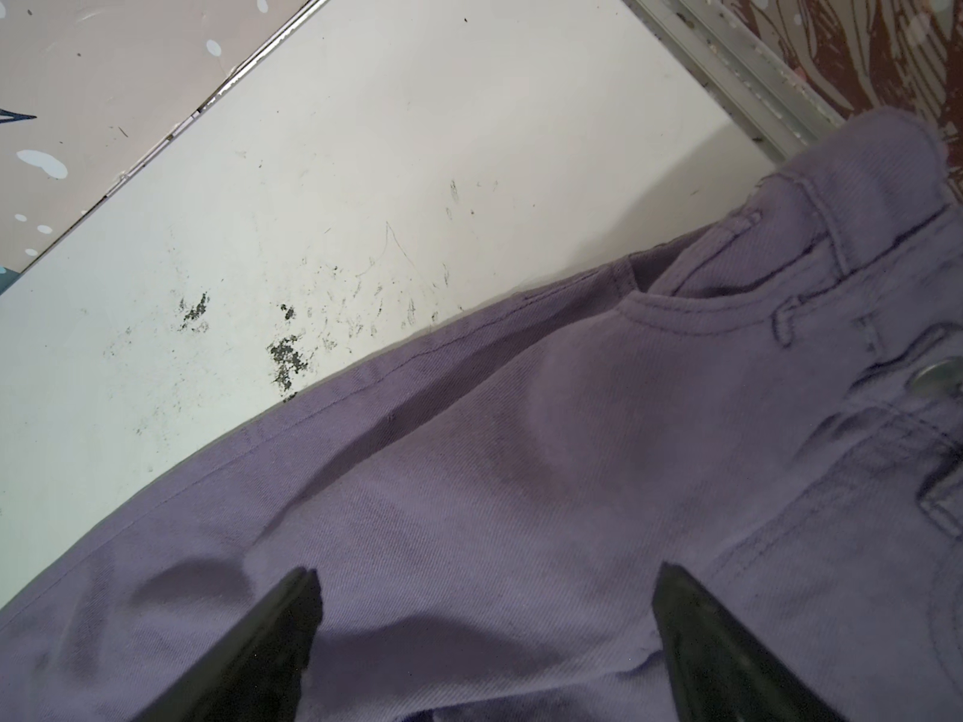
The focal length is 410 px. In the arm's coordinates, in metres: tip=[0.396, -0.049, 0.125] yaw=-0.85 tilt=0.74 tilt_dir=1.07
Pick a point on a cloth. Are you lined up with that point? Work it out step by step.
Cloth: pixel (677, 410)
Where the gripper would land if lowered straight down: (557, 520)
Error right in the image ≈ 0.052 m
Error up in the image ≈ 0.044 m
Image right, in the arm's axes = (cos(yaw), sin(yaw)) = (cos(-0.85), sin(-0.85)) = (0.660, -0.751)
Image up, in the arm's axes = (-sin(yaw), cos(yaw)) = (0.751, 0.660)
Move = error right × image right + error up × image up = 0.052 × (0.660, -0.751) + 0.044 × (0.751, 0.660) = (0.067, -0.010) m
New position = tip + move = (0.396, -0.049) + (0.067, -0.010) = (0.463, -0.059) m
Length of the move = √(0.067² + (-0.010)²) = 0.068 m
Lined up (within 0.02 m)? 0.068 ≥ 0.02, so no
